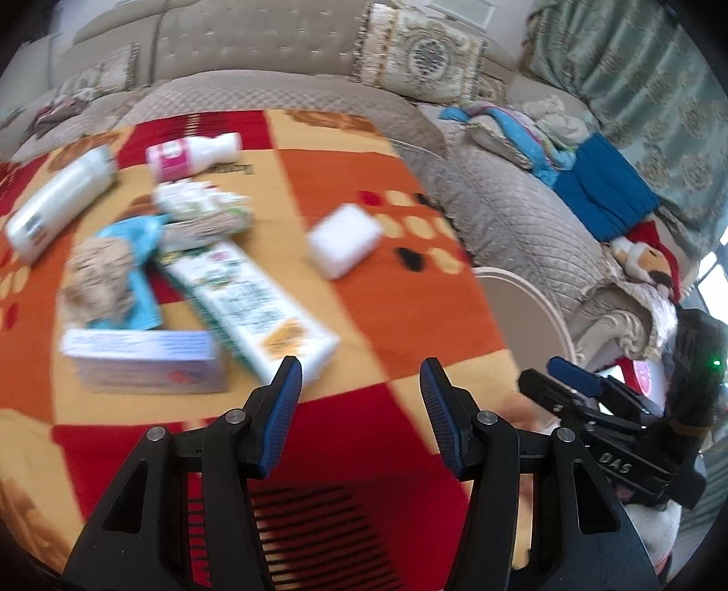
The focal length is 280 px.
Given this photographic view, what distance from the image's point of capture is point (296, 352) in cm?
14.9

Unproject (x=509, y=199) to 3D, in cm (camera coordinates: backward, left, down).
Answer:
(-80.4, -49.8, -32.6)

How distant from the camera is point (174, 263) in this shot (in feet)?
0.524

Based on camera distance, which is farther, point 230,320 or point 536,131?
point 536,131

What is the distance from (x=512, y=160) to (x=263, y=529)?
3.818ft

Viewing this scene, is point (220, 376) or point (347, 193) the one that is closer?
point (220, 376)

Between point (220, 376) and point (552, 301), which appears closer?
point (220, 376)

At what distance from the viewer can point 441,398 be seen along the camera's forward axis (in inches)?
3.54

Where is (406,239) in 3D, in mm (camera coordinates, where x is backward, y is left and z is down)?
(-283, -47, -60)

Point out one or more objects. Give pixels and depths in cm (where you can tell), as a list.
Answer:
- pink-labelled bottle (191, 155): 24.1 cm
- white block (344, 239): 21.7 cm
- patterned blanket (373, 309): 22.3 cm
- white bottle (59, 205)
- pale blue box (141, 359): 11.3 cm
- plush toy (646, 259)

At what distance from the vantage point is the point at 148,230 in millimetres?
177

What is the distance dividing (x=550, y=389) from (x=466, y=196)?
3.319 feet

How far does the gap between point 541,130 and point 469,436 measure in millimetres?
1362

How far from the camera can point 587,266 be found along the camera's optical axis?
0.615 metres

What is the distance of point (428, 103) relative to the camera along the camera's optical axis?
1235mm

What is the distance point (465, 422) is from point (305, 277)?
6.91 inches

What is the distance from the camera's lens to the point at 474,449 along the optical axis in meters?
0.067

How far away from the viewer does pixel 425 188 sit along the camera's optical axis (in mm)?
1168
